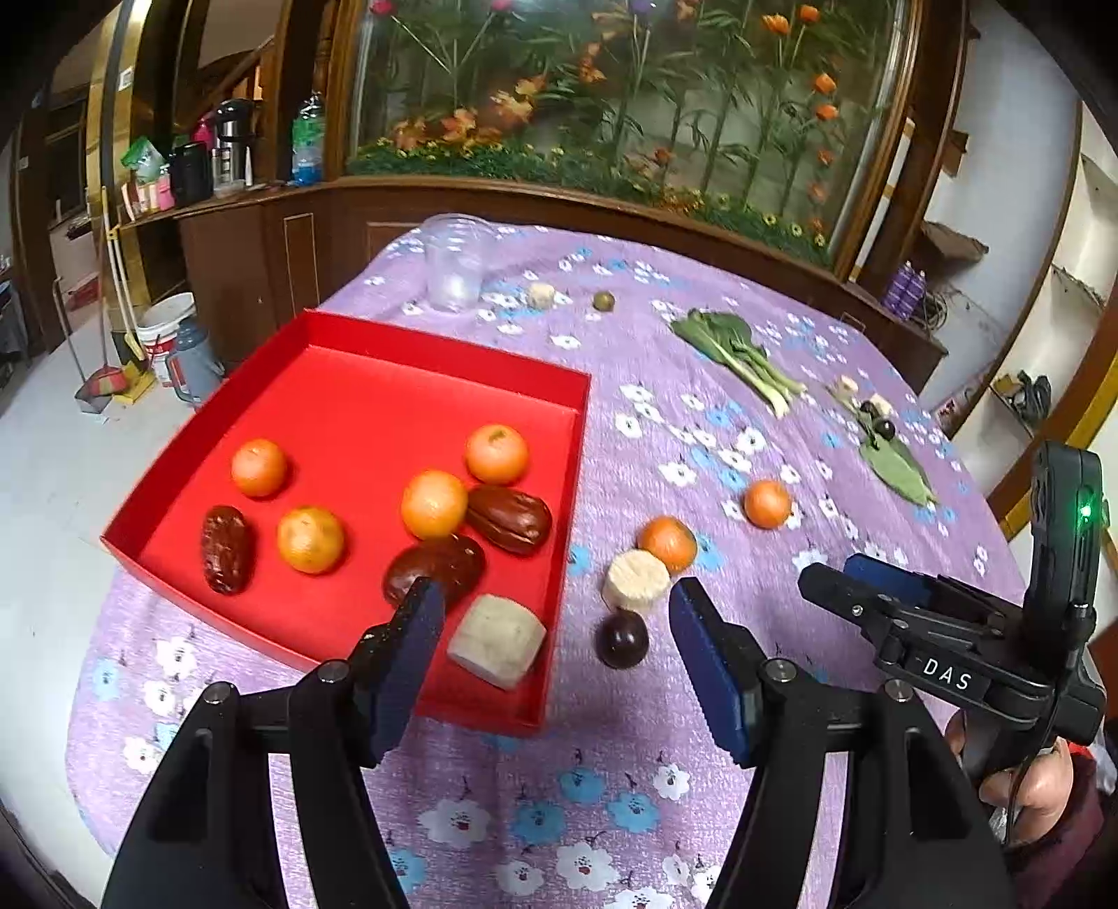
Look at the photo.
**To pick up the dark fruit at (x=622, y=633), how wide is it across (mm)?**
Approximately 24 mm.

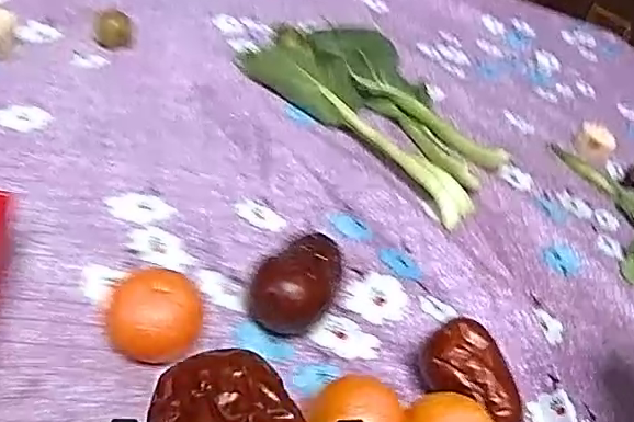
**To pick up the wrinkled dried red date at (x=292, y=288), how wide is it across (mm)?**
Approximately 27 mm.

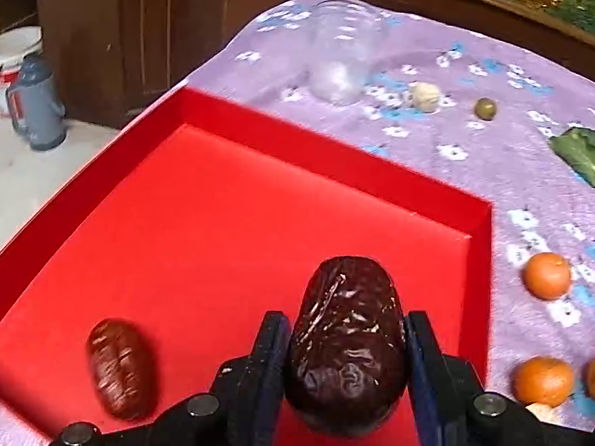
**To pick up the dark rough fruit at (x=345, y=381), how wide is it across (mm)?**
Approximately 29 mm.

